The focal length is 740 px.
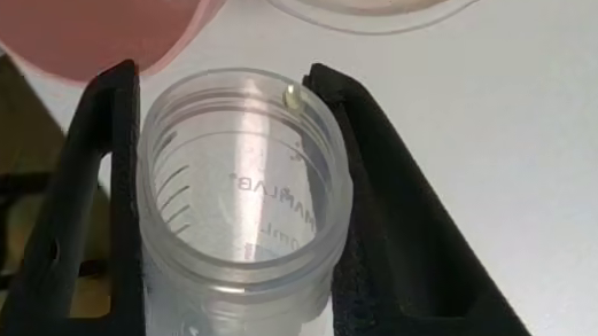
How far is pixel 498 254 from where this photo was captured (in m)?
0.309

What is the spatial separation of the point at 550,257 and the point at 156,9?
0.177 metres

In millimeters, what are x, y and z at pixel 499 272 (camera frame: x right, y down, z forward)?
(77, 40, 314)

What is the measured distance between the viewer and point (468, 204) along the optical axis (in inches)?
12.07

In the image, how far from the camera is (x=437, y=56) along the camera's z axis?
0.930 ft

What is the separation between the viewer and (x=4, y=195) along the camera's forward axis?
3.621 ft

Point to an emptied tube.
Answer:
(241, 226)

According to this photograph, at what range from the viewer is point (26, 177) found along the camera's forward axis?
112.4cm

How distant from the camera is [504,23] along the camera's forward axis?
26.6 centimetres

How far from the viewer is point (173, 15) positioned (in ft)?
0.903

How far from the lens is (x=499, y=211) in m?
0.301

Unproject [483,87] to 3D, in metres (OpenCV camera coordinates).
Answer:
(0.065, -0.029, 0.280)
